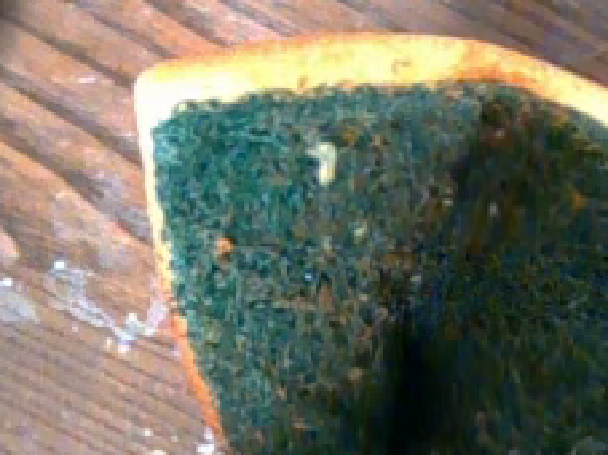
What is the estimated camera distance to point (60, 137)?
199mm

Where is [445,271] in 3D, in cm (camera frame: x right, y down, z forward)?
(1.2, 0.4, 7.3)

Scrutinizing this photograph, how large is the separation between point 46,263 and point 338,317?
0.14m

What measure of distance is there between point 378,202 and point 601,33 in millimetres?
142

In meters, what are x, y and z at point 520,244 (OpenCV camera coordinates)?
(0.018, 0.001, 0.070)

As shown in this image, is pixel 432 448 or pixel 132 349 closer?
pixel 432 448

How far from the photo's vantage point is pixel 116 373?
0.20m

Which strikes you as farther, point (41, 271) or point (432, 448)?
point (41, 271)

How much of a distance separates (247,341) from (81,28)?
0.484ft

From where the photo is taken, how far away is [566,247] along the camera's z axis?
68 millimetres

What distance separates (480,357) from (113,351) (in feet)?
0.45

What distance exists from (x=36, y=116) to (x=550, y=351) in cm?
15.7

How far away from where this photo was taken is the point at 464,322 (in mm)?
73

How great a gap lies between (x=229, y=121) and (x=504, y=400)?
0.03 m

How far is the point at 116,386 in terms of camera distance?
19.7 centimetres

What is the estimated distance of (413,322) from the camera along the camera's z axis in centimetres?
7.5

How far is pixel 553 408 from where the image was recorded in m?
0.07

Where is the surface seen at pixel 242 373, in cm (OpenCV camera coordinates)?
(-0.5, 1.2, 7.0)

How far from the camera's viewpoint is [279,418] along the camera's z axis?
0.07 meters

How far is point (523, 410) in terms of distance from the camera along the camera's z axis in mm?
70
